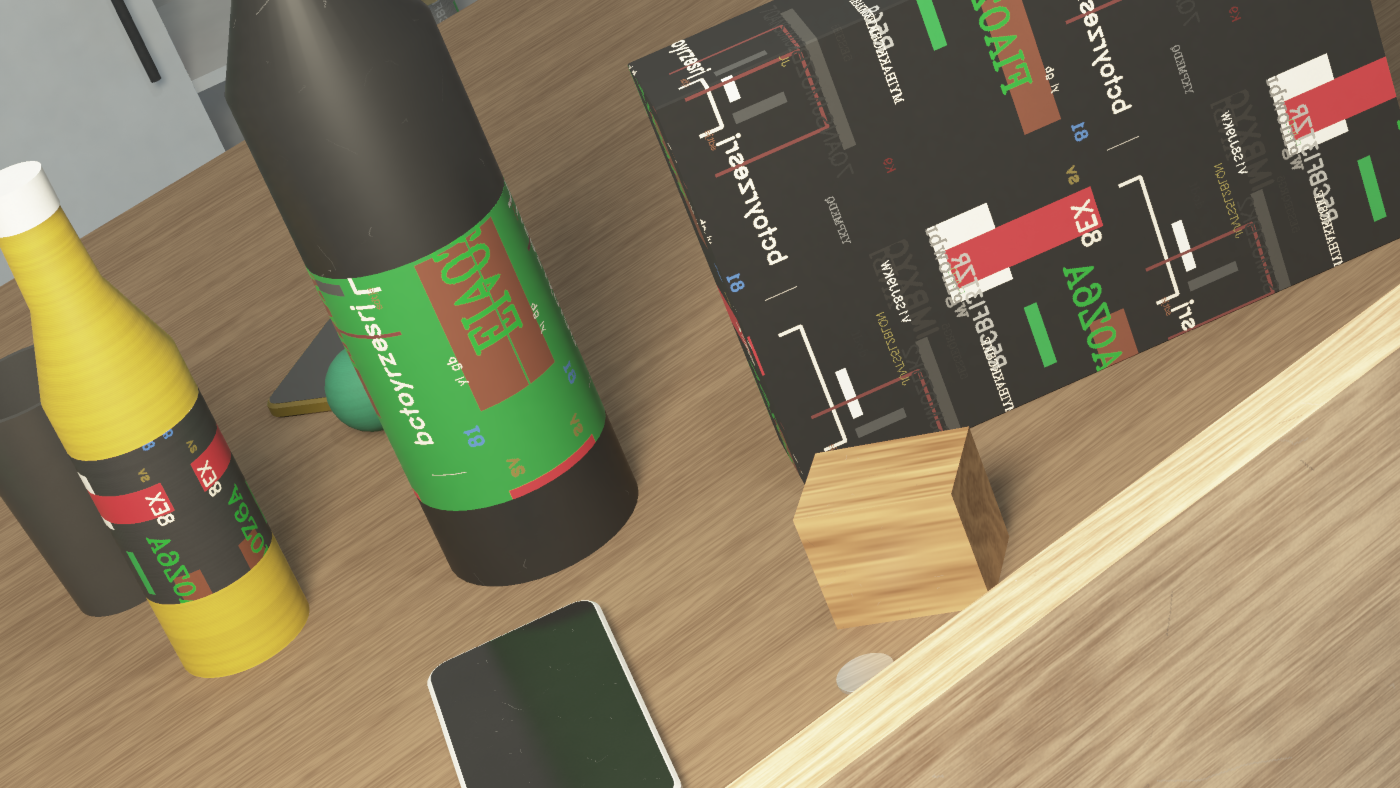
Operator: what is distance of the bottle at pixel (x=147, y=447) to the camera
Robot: about 1.21 m
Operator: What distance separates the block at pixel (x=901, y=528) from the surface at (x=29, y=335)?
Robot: about 0.72 m
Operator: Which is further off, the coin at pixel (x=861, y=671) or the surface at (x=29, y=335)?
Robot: the surface at (x=29, y=335)
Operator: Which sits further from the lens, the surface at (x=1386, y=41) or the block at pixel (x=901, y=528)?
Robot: the surface at (x=1386, y=41)
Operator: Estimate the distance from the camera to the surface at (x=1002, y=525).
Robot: about 1.14 m
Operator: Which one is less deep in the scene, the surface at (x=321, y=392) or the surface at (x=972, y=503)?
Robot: the surface at (x=972, y=503)
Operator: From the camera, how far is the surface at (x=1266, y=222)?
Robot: about 1.21 m
